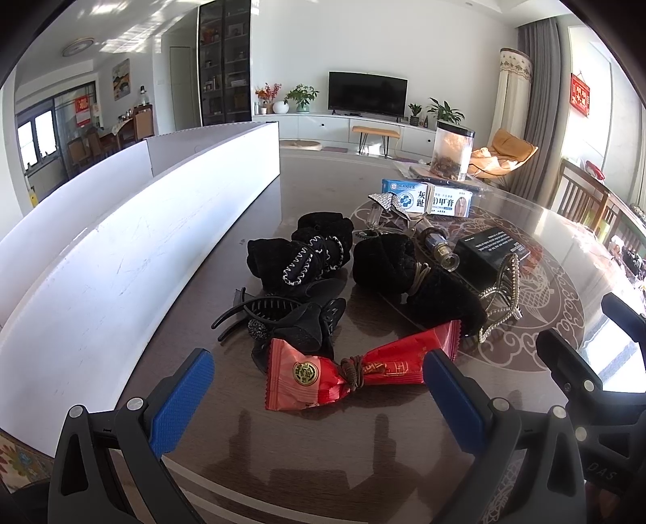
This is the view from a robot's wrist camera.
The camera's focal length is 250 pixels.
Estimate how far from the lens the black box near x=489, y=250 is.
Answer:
I'd say 20.2 cm.
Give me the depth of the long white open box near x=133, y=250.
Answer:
13.3 cm.
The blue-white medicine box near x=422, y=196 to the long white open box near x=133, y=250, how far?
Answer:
It comes to 32.3 cm.
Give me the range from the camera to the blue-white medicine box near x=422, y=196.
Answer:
That's 29.7 cm.
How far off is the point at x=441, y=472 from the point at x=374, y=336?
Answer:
I'd say 10.7 cm.
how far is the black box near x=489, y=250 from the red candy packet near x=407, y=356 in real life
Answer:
Straight line: 15.6 cm.
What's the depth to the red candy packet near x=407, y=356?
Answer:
It's 13.2 cm away.
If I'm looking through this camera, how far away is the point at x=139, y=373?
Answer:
The depth is 13.8 cm.
